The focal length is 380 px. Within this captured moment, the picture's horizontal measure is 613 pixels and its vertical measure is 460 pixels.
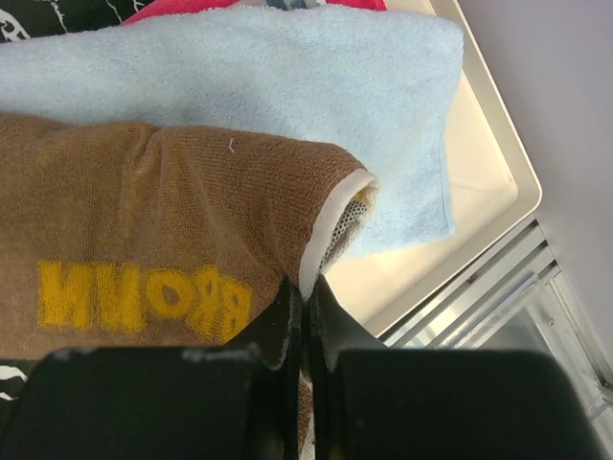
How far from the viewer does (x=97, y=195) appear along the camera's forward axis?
0.182 meters

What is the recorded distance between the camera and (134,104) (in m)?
0.201

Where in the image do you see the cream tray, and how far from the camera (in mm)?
[484,182], 349 mm

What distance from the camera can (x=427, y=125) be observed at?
0.295m

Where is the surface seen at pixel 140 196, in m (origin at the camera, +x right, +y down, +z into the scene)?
(-0.083, -0.018, 0.181)

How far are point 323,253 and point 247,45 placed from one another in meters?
0.149

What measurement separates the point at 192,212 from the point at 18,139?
0.291 ft

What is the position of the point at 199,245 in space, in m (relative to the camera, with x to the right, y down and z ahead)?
(-0.050, 0.005, 0.169)

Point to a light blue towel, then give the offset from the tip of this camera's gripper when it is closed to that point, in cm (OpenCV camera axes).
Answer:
(287,77), offset (-1.2, -11.3, 7.3)

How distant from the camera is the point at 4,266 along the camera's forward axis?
0.596 feet

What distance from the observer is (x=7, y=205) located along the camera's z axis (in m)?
0.173

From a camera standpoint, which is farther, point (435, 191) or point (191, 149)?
point (435, 191)

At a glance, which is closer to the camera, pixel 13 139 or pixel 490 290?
pixel 13 139

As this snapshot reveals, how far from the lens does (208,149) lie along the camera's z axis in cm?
15.7

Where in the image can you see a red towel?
(182,10)

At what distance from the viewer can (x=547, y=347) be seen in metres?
0.449

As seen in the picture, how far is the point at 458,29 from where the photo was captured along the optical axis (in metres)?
0.280

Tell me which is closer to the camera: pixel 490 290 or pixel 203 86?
pixel 203 86

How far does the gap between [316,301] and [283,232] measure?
27 millimetres

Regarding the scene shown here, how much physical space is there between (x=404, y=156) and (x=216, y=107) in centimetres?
15.1

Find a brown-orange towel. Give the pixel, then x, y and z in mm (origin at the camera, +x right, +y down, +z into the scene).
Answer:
(144,220), at (-81, -6, 182)
